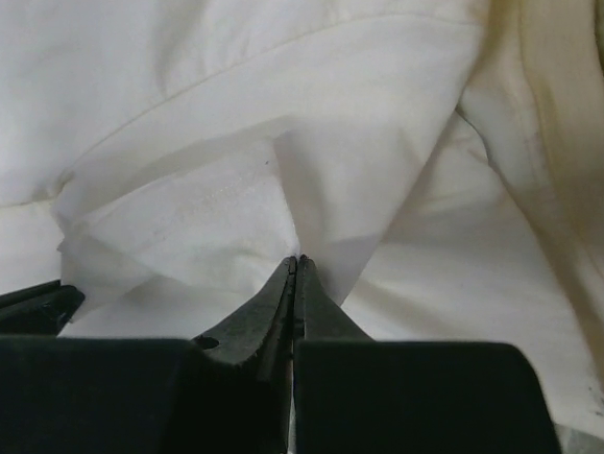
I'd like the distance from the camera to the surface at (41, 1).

The depth is 0.208 m.

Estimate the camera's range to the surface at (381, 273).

That's 0.186 m.

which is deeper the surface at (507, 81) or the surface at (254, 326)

The surface at (507, 81), it's more distant.

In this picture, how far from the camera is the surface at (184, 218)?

Depth: 0.174 m.

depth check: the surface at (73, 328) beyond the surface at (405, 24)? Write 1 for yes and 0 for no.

1

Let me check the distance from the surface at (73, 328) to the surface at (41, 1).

Best guess: 0.213 m.

